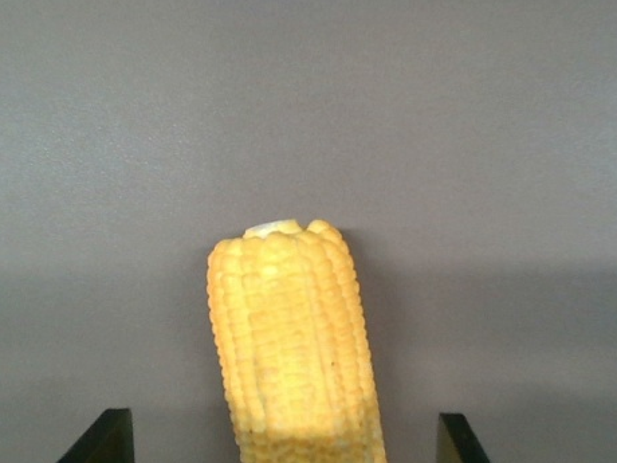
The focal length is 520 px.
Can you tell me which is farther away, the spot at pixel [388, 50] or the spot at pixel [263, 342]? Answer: Probably the spot at pixel [388, 50].
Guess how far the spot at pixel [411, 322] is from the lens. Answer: Around 200 millimetres.
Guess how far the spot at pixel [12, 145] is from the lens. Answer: 212 millimetres from the camera.
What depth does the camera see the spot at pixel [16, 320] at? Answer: Close to 214 millimetres.
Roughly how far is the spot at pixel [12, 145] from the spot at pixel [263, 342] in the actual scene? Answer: That's roughly 136 millimetres.
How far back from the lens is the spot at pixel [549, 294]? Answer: Somewhere near 194 millimetres.
